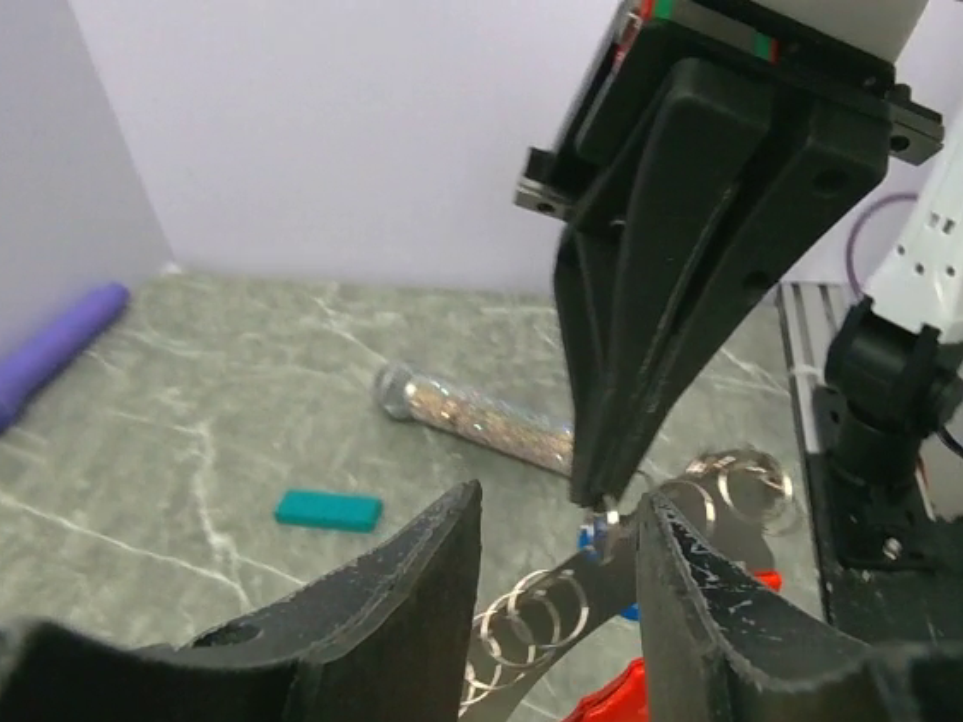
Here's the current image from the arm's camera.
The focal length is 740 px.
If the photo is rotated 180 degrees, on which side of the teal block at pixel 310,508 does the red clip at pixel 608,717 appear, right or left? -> left
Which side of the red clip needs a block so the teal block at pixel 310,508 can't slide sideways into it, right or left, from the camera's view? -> left
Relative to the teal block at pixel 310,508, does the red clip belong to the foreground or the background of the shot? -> the foreground
